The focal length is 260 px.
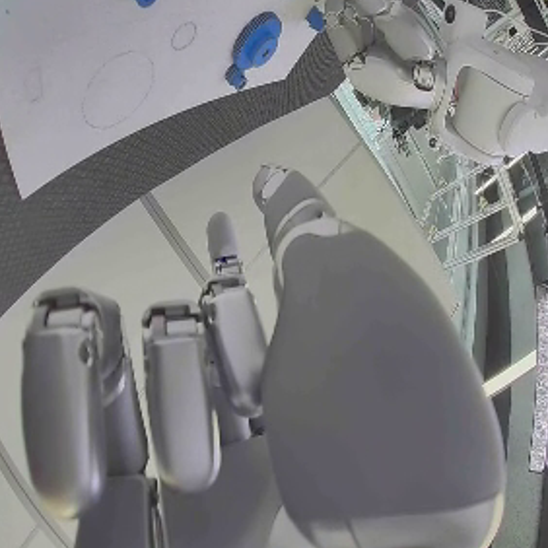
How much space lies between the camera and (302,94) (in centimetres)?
56.1

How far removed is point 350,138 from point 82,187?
50.31 inches

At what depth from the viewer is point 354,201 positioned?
127.8cm

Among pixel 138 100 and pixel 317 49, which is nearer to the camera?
pixel 138 100

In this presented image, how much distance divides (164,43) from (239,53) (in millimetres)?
91

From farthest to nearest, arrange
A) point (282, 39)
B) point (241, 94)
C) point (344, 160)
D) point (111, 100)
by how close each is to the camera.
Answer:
point (344, 160), point (241, 94), point (282, 39), point (111, 100)

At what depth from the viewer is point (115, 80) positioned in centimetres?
16.0

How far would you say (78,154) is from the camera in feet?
0.610

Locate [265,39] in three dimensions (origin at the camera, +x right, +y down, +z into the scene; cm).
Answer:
(-1.3, -19.7, 23.4)

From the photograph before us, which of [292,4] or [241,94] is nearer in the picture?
[292,4]

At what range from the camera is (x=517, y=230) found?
3.388ft

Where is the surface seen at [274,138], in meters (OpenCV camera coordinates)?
(-0.001, -0.488, 1.125)

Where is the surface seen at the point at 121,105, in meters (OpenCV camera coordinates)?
(-0.132, -0.114, 0.187)

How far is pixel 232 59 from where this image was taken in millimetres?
255

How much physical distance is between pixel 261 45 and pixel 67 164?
8.20 inches

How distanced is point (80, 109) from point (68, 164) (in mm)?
51

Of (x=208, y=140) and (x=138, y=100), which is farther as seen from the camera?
(x=208, y=140)

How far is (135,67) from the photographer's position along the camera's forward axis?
0.166m

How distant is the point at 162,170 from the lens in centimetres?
35.1

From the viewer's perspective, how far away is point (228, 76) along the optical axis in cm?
26.9

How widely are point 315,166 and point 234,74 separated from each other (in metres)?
1.023

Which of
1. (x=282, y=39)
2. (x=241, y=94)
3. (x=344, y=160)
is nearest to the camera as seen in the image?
(x=282, y=39)

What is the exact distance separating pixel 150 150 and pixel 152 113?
64 millimetres
